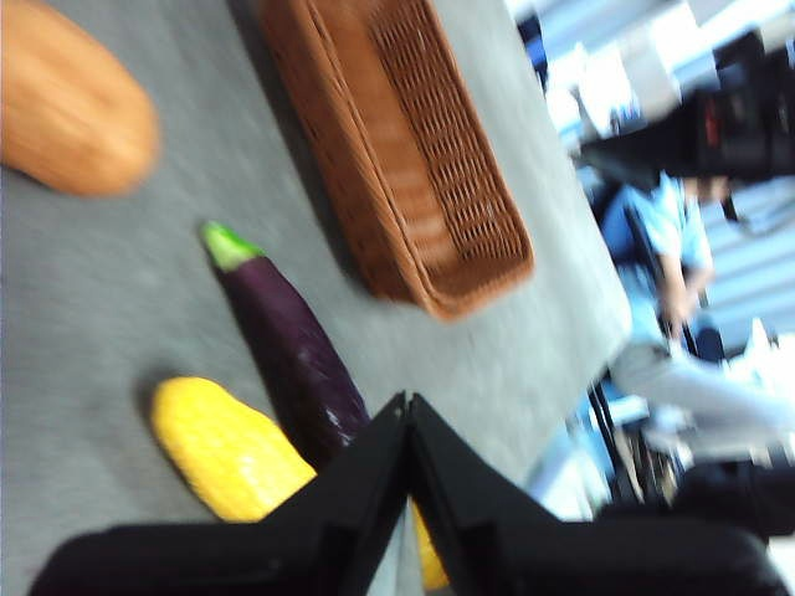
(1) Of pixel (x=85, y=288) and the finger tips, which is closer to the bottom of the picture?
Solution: the finger tips
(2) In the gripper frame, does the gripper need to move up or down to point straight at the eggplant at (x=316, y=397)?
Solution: down
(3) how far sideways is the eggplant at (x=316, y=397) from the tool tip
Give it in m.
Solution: 0.046 left
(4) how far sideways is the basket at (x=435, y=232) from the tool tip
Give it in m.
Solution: 0.024 right
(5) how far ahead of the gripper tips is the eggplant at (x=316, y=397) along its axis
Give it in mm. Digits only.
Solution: 134
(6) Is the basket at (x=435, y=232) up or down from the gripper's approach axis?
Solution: down
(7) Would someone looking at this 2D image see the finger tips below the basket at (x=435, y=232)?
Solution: yes
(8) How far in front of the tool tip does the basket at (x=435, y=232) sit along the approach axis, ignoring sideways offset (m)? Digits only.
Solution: 0.350
